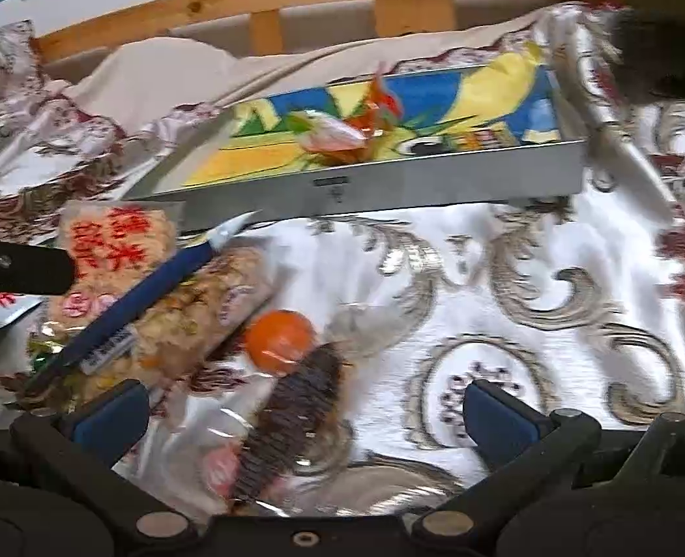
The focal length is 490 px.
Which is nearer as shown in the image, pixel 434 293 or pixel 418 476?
pixel 418 476

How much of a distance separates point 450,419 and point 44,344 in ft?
0.76

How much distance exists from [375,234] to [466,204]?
6.5 cm

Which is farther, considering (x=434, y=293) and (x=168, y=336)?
(x=434, y=293)

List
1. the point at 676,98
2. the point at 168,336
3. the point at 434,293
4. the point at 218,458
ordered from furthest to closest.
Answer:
the point at 676,98, the point at 434,293, the point at 168,336, the point at 218,458

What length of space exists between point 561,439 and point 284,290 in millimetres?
204

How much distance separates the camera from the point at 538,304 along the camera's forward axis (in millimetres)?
234

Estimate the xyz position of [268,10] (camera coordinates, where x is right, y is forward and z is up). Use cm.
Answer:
(-10.5, 64.6, 40.0)

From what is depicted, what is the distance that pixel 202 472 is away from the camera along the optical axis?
169 mm

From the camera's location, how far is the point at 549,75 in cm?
38.7

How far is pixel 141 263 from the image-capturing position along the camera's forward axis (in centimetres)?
27.2

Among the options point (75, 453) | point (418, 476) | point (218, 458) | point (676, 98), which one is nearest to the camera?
point (75, 453)

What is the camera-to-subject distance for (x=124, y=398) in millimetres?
107

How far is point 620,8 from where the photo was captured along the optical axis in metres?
0.43

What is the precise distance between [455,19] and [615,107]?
40.3 cm

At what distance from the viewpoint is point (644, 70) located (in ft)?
1.04

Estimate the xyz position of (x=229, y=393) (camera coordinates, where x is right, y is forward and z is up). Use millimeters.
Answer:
(-50, 212, -52)

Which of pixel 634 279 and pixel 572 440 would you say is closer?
pixel 572 440

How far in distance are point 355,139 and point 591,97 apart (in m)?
0.19

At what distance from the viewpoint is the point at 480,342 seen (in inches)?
8.49

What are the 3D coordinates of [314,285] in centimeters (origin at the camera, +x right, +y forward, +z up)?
(-1.5, 26.8, -0.4)

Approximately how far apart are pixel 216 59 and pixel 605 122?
53.1cm

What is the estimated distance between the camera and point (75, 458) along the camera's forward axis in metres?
0.07
